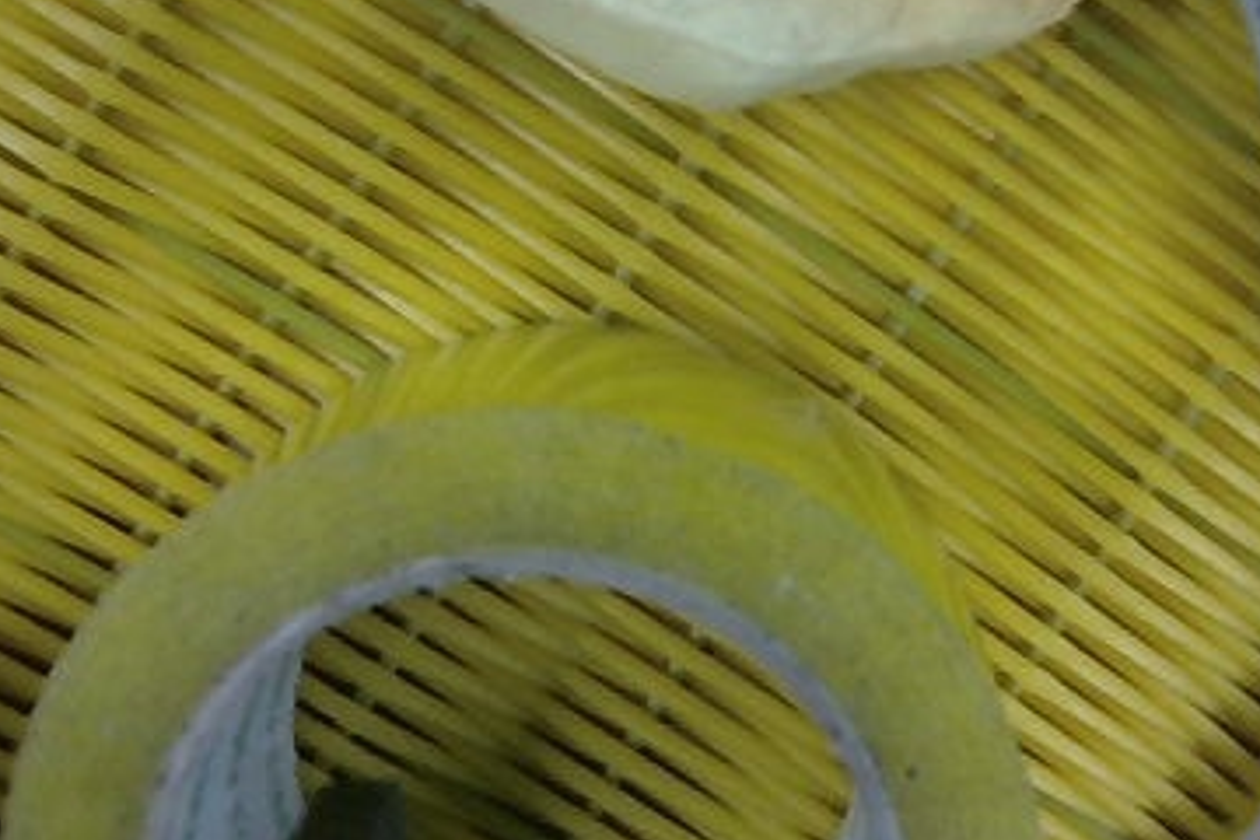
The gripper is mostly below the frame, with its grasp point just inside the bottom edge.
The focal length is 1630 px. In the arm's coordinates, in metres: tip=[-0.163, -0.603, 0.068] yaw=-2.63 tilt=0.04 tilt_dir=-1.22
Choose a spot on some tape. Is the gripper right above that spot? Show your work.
Tape: pixel (645, 467)
Going straight down, the gripper lands at: (863, 785)
Offset right in the image ≈ -0.022 m
Offset up in the image ≈ 0.034 m
Image right, in the arm's axes = (cos(yaw), sin(yaw)) = (cos(-2.63), sin(-2.63)) = (-0.872, -0.490)
Image up, in the arm's axes = (-sin(yaw), cos(yaw)) = (0.490, -0.872)
Move = offset right × image right + offset up × image up = -0.022 × (-0.872, -0.490) + 0.034 × (0.490, -0.872) = (0.036, -0.019) m
Goal = tip + move = (-0.163, -0.603) + (0.036, -0.019) = (-0.127, -0.622) m
Length of the move = √(0.036² + (-0.019)²) = 0.041 m
Lined up (within 0.02 m)? 0.041 ≥ 0.02, so no
